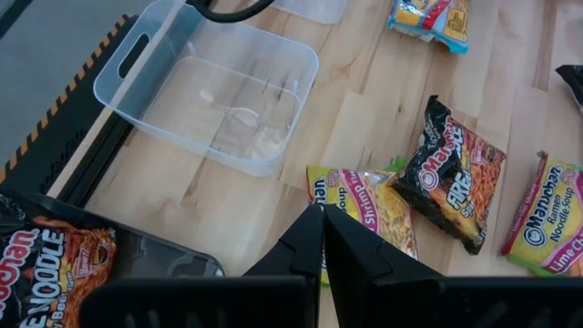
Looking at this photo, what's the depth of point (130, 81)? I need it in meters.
0.333 m

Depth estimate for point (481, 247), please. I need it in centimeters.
31.0 cm

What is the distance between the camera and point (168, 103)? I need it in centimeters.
37.1 cm

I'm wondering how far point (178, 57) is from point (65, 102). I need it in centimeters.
119.9 cm

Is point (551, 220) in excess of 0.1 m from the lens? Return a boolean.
True

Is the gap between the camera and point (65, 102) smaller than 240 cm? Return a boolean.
True

